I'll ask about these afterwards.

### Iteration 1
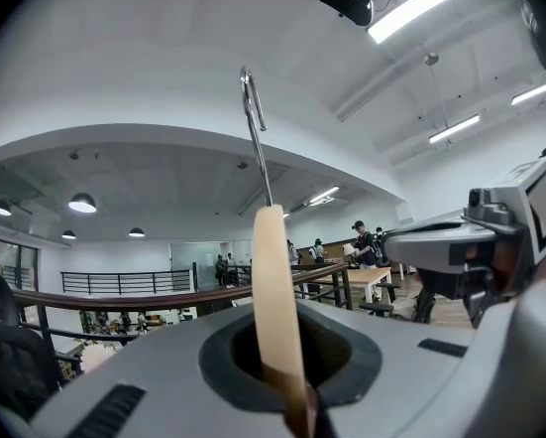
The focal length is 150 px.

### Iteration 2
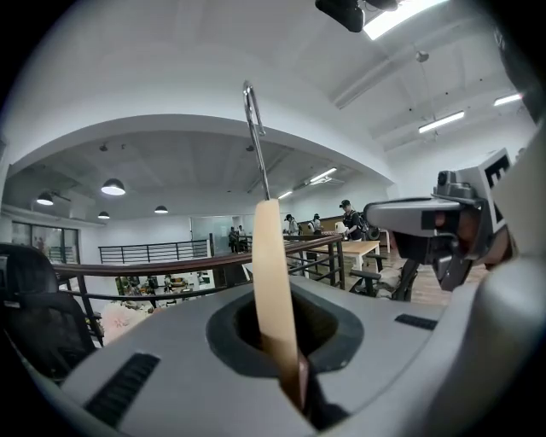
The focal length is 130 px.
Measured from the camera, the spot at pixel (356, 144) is 2.13 m away.
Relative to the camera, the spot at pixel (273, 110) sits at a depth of 1.26 m.
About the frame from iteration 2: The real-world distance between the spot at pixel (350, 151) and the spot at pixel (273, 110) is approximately 1.45 m.
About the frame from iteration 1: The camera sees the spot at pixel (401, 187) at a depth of 3.54 m.
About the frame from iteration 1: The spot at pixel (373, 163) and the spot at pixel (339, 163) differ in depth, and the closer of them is the spot at pixel (339, 163).
